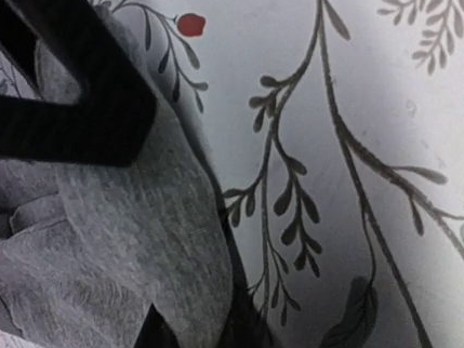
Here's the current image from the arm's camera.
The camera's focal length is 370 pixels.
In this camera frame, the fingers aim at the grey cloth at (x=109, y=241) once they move up.
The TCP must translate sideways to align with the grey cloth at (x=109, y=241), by 2.2 cm left.
